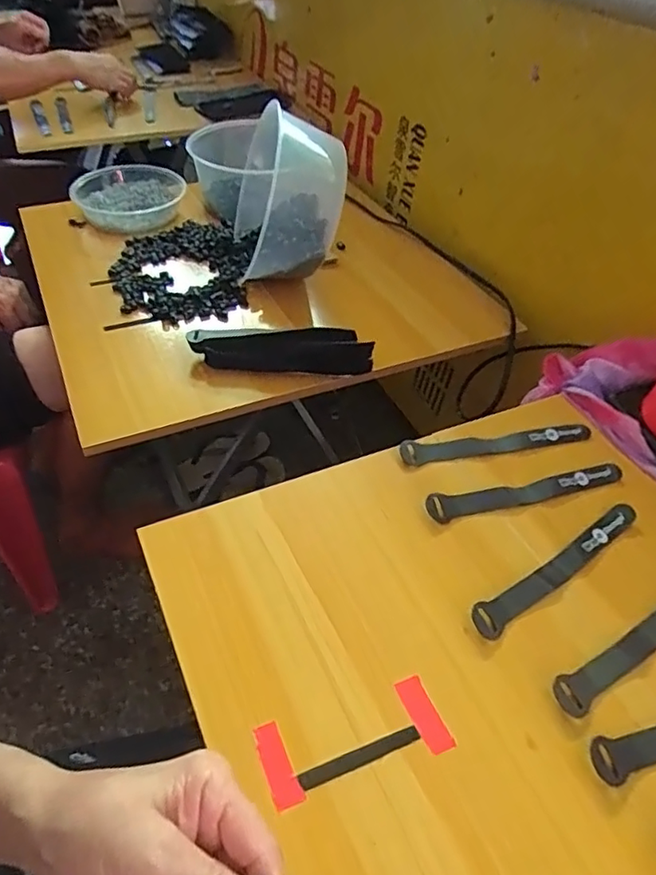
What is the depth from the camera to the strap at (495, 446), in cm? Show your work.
Edges: (400, 455), (590, 435)
True size parallel to the image plane ≈ 18.4 cm
Apparent size = √((590 - 400)² + (455 - 435)²) = 191 px
Focal length ≈ 570 px
Distance from the camera = focal length · true size / apparent size = 570 · 18.4 / 191 = 54.9 cm
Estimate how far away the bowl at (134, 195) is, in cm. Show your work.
Edges: (68, 193), (185, 193)
True size parallel to the image plane ≈ 20.7 cm
Apparent size = 185 - 68 = 117 px
Distance from the camera = focal length · true size / apparent size = 570 · 20.7 / 117 = 100.8 cm
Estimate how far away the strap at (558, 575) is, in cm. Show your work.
Edges: (476, 630), (631, 506)
True size parallel to the image plane ≈ 15.9 cm
Apparent size = √((631 - 476)² + (630 - 506)²) = 198 px
Distance from the camera = focal length · true size / apparent size = 570 · 15.9 / 198 = 45.8 cm
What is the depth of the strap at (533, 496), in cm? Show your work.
Edges: (426, 511), (621, 477)
True size parallel to the image plane ≈ 17.6 cm
Apparent size = √((621 - 426)² + (511 - 477)²) = 198 px
Distance from the camera = focal length · true size / apparent size = 570 · 17.6 / 198 = 50.7 cm
